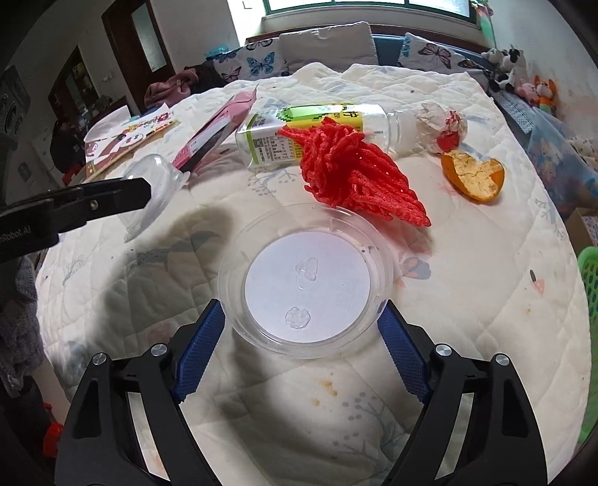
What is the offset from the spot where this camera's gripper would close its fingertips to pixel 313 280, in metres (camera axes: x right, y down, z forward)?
(0.007, -0.014, 0.006)

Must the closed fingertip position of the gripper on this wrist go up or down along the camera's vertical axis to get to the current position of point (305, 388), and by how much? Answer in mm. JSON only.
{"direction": "down", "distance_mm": 39}

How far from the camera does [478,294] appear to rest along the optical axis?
4.31 inches

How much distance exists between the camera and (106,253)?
0.628 ft

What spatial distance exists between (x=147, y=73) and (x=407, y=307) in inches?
123.69

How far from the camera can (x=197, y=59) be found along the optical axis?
1.382 metres

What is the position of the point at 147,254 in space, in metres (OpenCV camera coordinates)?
(-0.140, 0.012, 0.176)

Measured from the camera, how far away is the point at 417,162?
0.186 metres

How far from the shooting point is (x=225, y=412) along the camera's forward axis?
9.6 cm

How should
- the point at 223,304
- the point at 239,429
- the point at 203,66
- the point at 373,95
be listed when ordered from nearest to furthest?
the point at 239,429 → the point at 223,304 → the point at 373,95 → the point at 203,66

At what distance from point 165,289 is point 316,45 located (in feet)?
5.021

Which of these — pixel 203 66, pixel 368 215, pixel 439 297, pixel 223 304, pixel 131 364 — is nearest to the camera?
pixel 131 364

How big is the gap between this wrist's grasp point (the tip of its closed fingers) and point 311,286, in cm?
1.2

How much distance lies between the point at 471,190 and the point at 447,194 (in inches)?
0.88

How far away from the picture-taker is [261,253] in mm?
152

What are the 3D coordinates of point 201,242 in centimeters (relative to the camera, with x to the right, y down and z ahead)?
(-7.9, 0.1, 17.1)

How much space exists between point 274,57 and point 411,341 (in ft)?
5.511

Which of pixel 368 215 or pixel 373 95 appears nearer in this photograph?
pixel 368 215

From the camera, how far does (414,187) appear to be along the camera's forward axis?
16.9 centimetres

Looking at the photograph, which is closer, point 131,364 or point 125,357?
point 131,364

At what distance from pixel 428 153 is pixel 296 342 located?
0.205m

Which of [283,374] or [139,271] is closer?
[283,374]

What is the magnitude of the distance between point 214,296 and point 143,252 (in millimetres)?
101

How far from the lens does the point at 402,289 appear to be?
12.3 centimetres

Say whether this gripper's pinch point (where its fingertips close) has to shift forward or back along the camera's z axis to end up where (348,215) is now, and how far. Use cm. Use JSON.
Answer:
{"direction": "forward", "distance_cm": 2.9}

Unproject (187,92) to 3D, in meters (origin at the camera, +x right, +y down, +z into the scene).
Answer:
(-0.829, -1.083, 1.270)

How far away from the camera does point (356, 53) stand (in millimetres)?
1004
